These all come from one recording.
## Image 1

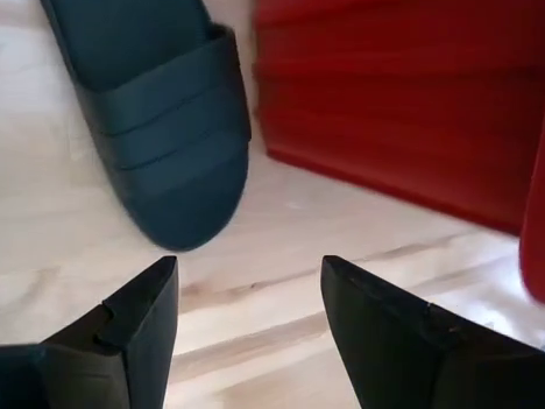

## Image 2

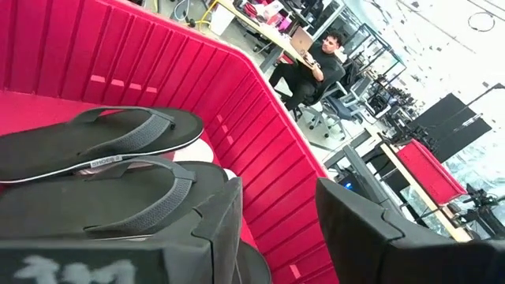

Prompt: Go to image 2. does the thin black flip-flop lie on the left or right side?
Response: left

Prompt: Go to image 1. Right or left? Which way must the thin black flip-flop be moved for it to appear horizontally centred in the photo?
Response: right

